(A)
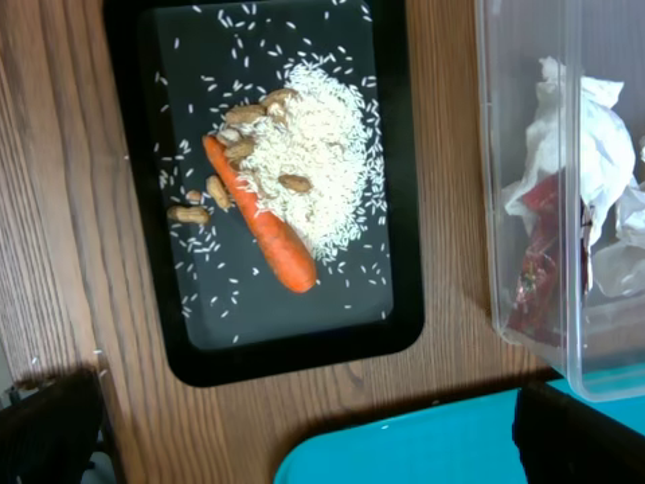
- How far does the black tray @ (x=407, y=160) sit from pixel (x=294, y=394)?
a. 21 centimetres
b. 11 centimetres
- a.
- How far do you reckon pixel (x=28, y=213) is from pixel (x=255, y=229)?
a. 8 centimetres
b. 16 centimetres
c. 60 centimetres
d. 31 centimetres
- b.
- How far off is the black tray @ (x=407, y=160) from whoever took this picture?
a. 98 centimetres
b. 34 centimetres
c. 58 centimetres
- b.
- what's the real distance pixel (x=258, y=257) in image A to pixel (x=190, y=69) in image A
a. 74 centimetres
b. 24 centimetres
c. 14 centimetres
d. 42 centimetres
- c.
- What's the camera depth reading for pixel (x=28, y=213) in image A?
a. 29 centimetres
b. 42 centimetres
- a.
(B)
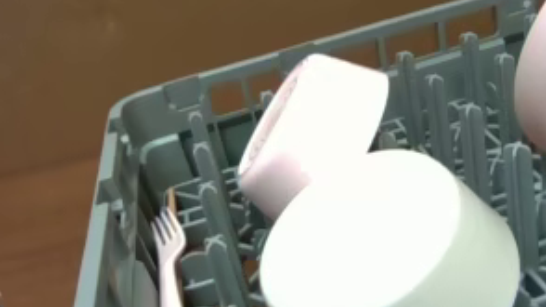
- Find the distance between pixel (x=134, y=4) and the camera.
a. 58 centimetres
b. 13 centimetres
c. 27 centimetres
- a.
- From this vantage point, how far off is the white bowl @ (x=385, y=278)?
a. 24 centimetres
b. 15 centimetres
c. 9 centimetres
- a.
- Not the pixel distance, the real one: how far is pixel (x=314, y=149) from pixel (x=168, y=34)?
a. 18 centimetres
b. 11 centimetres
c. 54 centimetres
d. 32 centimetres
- d.
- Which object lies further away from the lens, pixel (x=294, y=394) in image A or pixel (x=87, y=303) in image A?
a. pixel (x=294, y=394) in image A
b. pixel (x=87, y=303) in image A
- a.
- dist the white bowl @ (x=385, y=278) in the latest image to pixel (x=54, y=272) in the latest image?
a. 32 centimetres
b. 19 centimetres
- a.
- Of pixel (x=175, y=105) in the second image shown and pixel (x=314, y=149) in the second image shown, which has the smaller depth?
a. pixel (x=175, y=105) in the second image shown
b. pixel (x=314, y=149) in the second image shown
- b.
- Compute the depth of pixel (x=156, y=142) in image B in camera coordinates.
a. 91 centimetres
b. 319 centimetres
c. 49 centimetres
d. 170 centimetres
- c.
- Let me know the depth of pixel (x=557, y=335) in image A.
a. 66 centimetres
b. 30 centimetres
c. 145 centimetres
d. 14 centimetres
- b.
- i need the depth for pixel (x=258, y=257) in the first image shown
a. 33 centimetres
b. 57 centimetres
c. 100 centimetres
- a.
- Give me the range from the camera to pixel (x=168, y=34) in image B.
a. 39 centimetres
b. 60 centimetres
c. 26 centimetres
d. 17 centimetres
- b.
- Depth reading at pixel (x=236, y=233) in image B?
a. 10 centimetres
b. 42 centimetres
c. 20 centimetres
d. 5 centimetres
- b.
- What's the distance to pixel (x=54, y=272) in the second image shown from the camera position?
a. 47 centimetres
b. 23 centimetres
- a.
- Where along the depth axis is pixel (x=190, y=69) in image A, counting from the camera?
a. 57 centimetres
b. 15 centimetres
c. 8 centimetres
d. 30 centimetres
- d.
